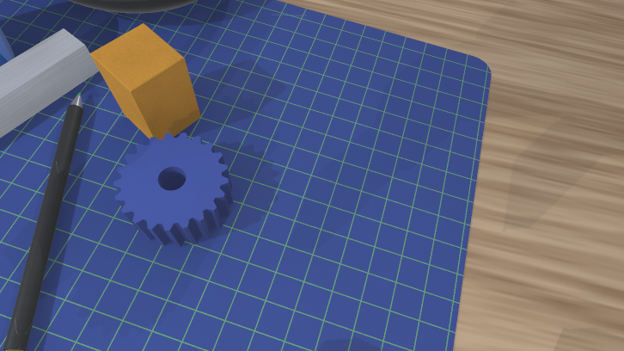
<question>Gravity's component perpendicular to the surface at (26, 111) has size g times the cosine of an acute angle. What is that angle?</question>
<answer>~90°.</answer>
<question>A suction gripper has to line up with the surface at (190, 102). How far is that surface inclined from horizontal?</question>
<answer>~90°.</answer>
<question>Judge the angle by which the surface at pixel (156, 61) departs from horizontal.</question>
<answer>~0°.</answer>
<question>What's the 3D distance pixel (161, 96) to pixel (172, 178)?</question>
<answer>~3.7 cm.</answer>
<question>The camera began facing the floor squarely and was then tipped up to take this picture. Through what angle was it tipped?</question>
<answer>~30°.</answer>
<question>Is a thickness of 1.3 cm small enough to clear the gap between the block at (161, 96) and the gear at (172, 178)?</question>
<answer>No.</answer>
